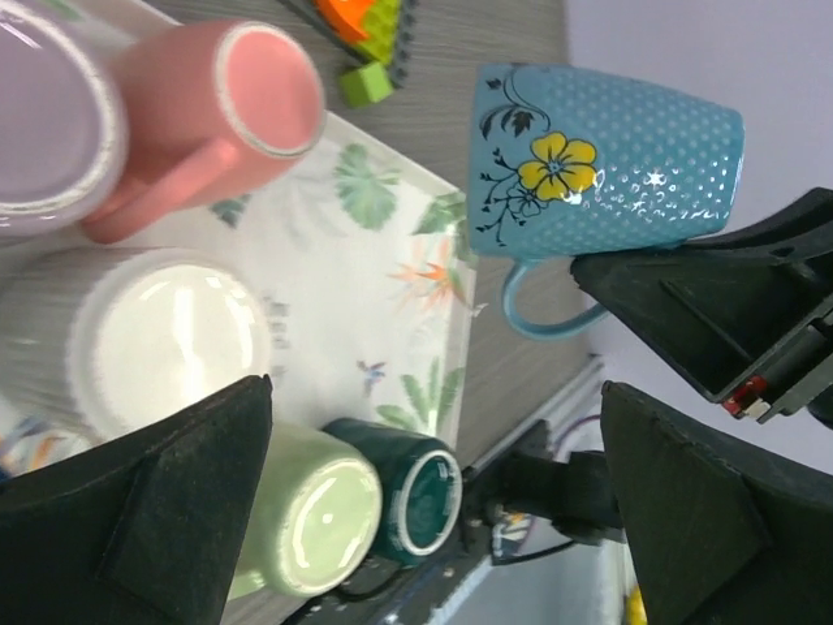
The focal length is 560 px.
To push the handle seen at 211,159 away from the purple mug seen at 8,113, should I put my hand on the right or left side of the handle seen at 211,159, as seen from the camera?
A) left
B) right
A

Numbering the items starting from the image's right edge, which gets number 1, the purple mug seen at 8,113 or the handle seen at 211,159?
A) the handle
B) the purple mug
A

